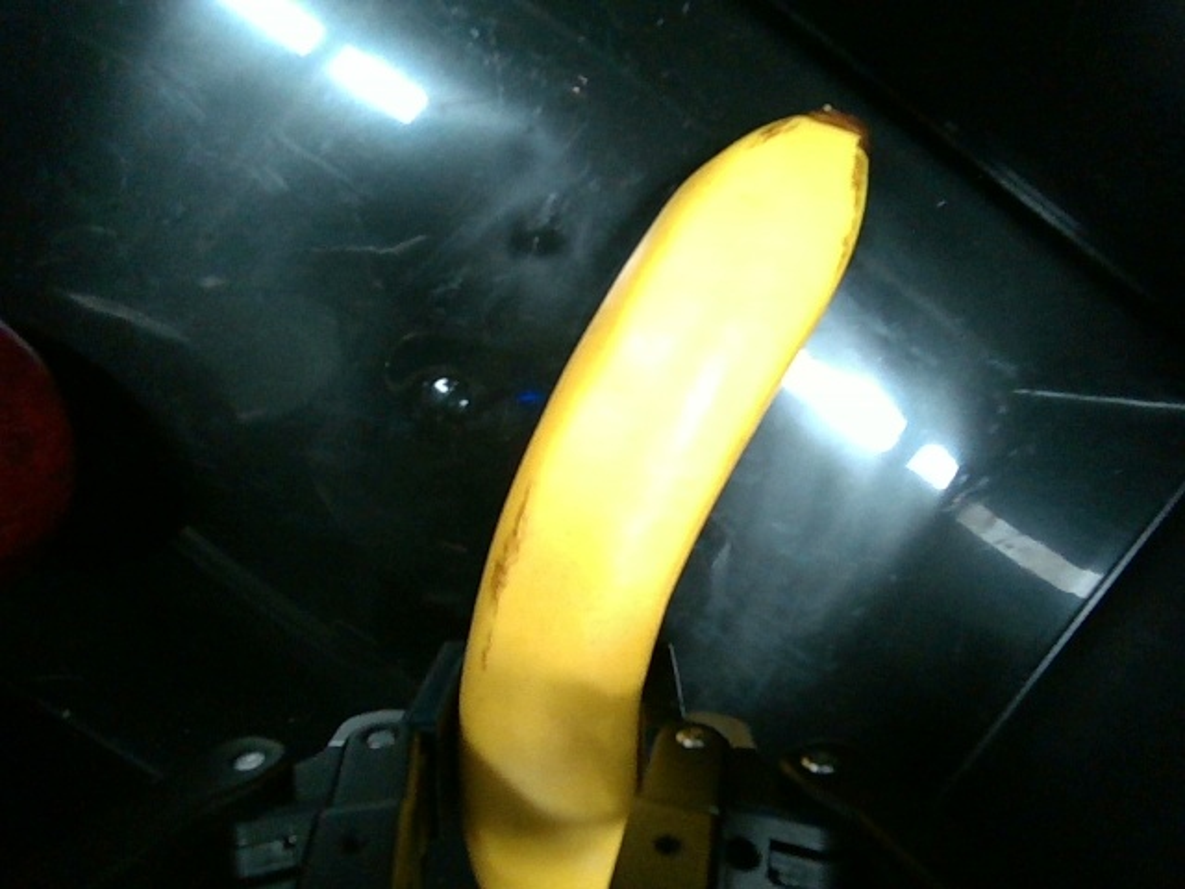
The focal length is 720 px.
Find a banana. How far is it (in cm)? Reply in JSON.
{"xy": [673, 375], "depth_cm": 11.5}
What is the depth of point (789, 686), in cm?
16.1
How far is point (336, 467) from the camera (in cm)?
15.3
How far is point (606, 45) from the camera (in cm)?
14.7
